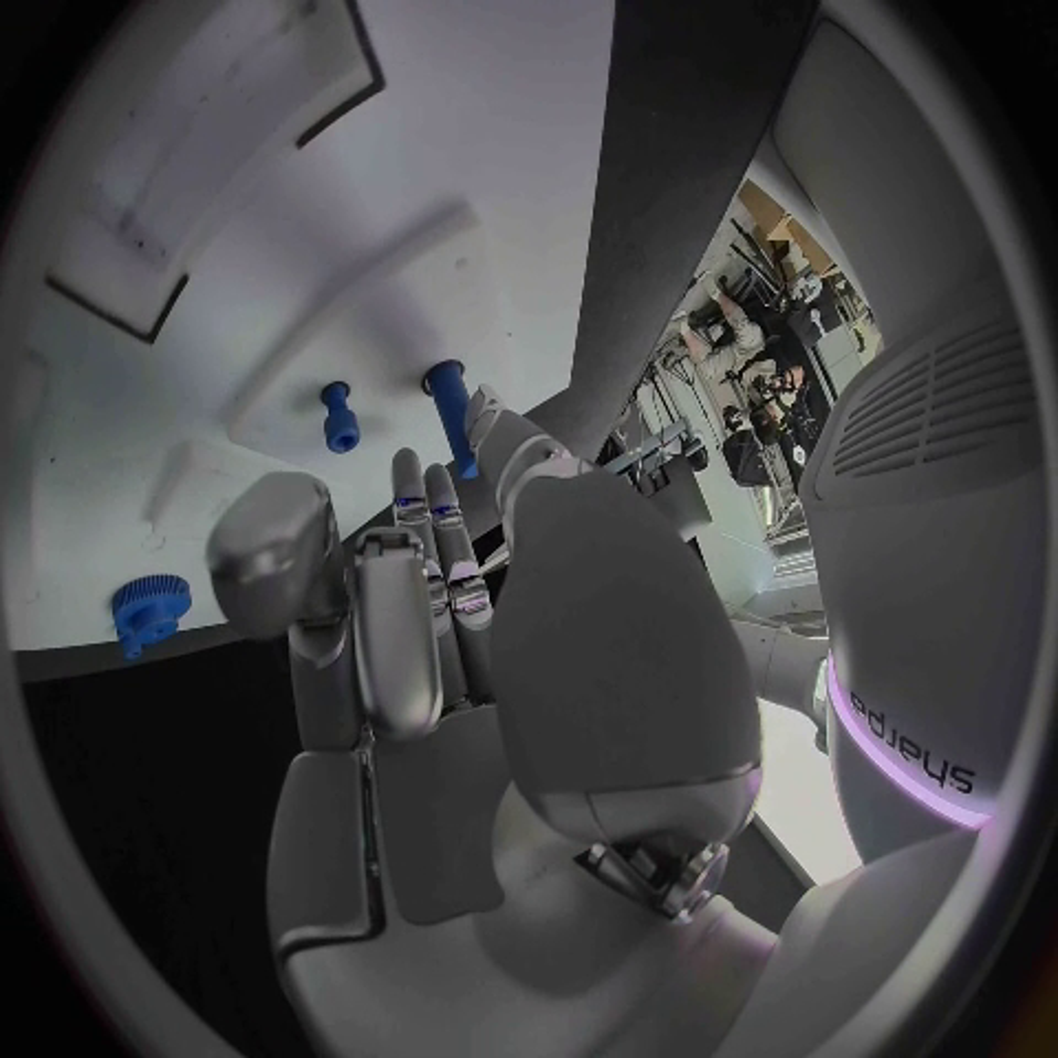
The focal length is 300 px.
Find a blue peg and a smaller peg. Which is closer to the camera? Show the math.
Blue peg: pixel (452, 406), depth ≈ 11.7 cm
Smaller peg: pixel (338, 415), depth ≈ 9.4 cm
Compare the depths: 9.4 < 11.7
Closer to the camera: smaller peg
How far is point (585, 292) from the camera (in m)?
0.14
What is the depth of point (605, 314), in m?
0.17
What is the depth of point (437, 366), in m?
0.12
